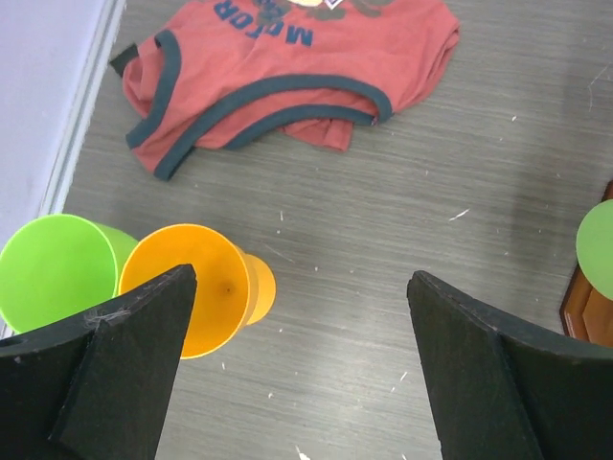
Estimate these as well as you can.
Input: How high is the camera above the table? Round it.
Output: Around 16in.
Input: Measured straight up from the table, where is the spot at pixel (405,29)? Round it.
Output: Around 1in.
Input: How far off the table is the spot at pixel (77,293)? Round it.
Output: Around 4in.
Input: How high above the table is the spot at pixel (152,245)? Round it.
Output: Around 6in.
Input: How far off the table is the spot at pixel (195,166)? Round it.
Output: Around 0in.
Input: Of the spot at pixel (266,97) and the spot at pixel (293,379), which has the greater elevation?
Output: The spot at pixel (266,97).
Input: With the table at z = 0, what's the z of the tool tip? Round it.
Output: Around 10in.
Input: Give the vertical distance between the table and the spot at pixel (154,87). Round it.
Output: Around 2in.
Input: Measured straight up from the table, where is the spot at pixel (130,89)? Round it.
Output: Around 1in.
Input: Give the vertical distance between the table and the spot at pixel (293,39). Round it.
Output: Around 1in.
